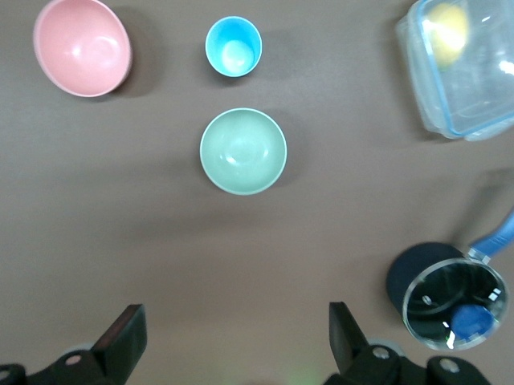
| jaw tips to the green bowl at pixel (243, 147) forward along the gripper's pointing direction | 36.6 centimeters |
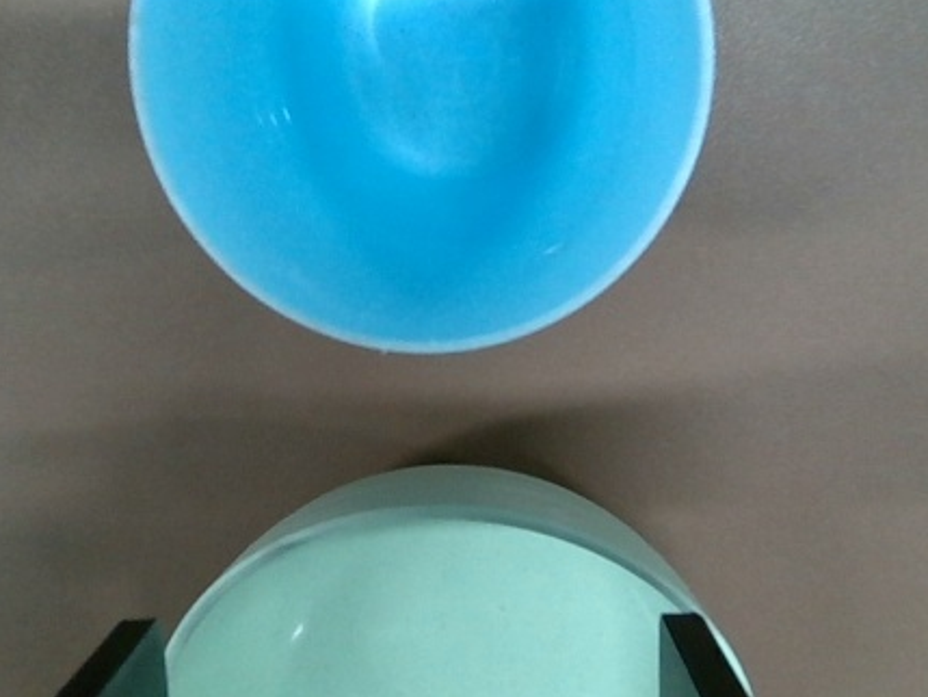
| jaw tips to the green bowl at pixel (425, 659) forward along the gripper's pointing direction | 5.6 centimeters |
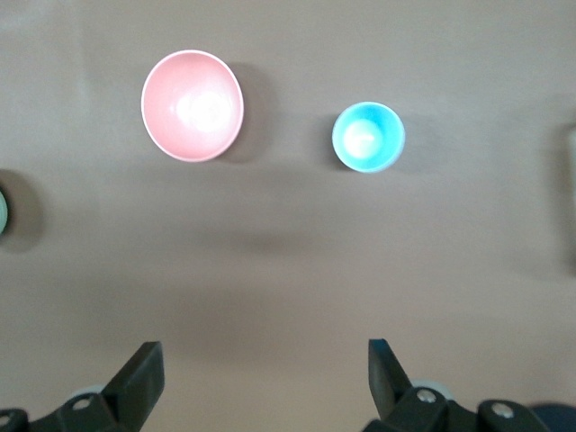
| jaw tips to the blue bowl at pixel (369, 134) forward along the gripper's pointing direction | 31.5 centimeters |
